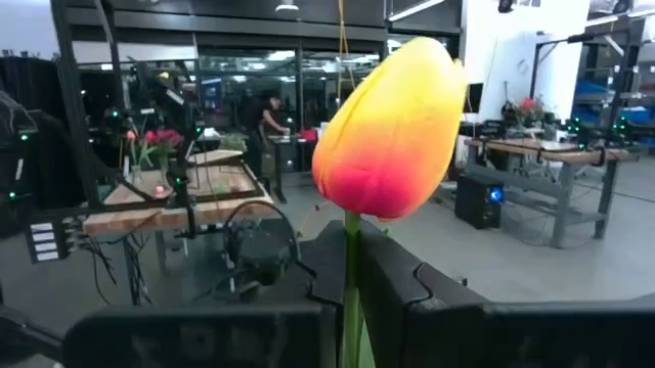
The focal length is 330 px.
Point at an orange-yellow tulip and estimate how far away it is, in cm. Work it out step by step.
Position in the image: (383, 152)
Opposite edges: (345, 208), (450, 58)
Size in the image = √((450 − 345)² + (208 − 58)²) = 183 px
Physical size ≈ 4.8 cm
Depth = focal length × physical size ÷ size in the image = 330 × 4.8 ÷ 183 = 8.7 cm
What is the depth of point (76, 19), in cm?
357.1
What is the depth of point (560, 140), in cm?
299.7
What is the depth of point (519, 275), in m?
2.378
